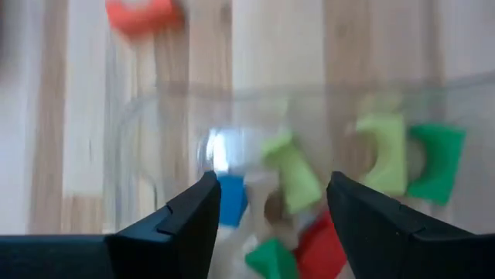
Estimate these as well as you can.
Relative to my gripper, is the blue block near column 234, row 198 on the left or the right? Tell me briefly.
Left, that's it.
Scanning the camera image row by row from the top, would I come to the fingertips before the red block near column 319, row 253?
Yes.
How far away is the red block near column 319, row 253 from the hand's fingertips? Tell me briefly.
Approximately 0.107 m.
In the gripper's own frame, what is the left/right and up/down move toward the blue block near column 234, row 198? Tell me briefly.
Go 0.021 m to the left and 0.043 m down.
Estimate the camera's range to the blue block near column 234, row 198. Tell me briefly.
Close to 0.178 m.
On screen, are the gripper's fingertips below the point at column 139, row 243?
No.
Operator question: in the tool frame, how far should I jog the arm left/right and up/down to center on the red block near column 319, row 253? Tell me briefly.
Go 0.041 m to the right and 0.085 m down.
